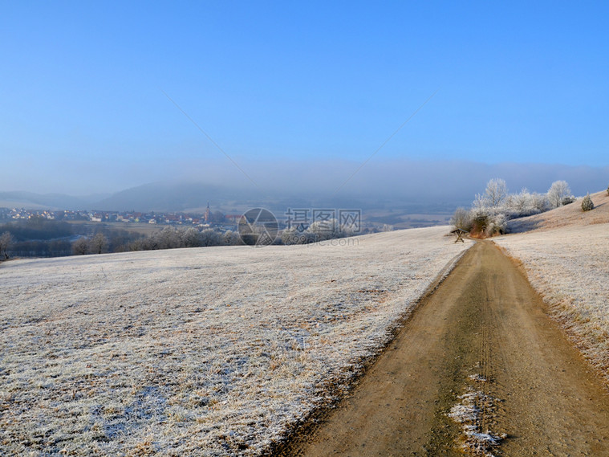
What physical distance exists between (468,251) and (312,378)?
30.0m

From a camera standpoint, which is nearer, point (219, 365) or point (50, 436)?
point (50, 436)

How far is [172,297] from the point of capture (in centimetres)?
1612

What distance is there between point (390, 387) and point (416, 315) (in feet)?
19.2

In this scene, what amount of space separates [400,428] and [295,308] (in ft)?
26.6

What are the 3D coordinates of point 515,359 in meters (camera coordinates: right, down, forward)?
(5.19, 3.23, 8.58)

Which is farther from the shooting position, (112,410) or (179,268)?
(179,268)

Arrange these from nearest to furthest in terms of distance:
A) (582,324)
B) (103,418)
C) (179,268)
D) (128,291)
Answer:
(103,418) < (582,324) < (128,291) < (179,268)

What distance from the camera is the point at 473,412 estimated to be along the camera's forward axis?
20.1ft

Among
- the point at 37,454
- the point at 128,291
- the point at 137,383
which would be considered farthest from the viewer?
the point at 128,291

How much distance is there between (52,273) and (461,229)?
59.2 meters

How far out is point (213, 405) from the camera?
21.3ft

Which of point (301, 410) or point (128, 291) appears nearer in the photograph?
point (301, 410)

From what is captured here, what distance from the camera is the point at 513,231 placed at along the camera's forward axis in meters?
57.5

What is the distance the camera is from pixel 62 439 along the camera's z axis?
17.9 feet

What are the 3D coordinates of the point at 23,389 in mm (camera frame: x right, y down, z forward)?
(-5941, 3418, 7231)

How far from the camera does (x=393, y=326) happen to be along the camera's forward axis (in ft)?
36.9

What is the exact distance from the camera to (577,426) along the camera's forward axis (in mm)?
5720

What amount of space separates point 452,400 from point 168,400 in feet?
18.0

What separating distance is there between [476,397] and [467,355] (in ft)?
7.96

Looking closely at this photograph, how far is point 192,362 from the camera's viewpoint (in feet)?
28.1

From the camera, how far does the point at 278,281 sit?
19869mm

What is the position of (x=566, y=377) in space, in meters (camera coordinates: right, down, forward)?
(5.64, 3.22, 7.51)
